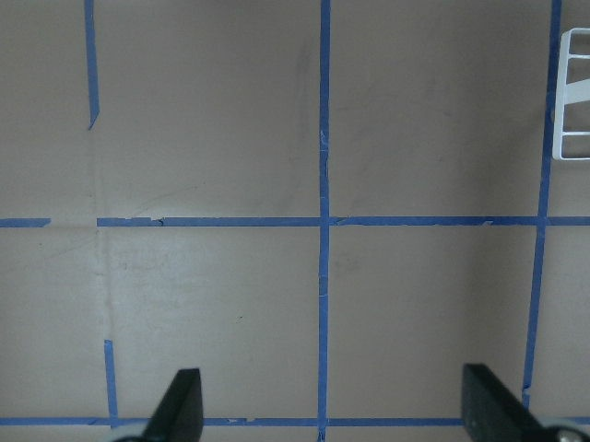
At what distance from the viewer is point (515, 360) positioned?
493mm

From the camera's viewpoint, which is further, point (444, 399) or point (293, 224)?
point (444, 399)

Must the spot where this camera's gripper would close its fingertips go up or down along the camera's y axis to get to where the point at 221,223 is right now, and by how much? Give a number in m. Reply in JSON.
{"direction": "up", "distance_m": 0.055}

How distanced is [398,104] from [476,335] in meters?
0.274

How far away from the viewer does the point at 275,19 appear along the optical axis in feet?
1.439

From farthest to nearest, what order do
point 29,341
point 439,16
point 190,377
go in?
point 29,341 → point 439,16 → point 190,377

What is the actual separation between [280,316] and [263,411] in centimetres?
11.9

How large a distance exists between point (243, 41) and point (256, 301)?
27.9cm

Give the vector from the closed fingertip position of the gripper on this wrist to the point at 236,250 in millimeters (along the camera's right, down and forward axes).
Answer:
(-79, -26, 315)

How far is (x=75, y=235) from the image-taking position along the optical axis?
0.473 meters

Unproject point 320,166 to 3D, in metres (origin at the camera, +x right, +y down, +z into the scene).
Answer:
(0.025, -0.059, 0.461)

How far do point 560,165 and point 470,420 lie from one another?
41.3cm

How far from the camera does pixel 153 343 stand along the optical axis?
491mm

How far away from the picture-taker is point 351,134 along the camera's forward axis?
45.5 cm

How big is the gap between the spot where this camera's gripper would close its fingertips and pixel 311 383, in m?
0.362

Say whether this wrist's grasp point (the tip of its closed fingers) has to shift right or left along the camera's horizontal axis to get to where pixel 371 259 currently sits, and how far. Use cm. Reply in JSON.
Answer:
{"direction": "right", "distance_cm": 7.1}

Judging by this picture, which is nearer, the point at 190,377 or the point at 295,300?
the point at 190,377

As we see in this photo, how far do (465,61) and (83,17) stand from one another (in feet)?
1.299

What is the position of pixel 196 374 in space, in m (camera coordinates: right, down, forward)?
(-0.033, 0.051, 0.142)

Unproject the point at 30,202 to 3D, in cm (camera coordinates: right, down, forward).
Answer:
(-29.1, -2.1, 46.8)

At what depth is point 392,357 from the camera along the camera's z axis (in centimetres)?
49.3

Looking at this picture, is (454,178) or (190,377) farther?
(454,178)

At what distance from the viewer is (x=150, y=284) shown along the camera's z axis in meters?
0.481

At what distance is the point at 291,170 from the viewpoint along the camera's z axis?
0.461 meters

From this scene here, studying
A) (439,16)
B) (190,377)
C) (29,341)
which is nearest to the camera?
(190,377)

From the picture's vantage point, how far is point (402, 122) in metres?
0.453

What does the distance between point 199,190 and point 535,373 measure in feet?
1.433
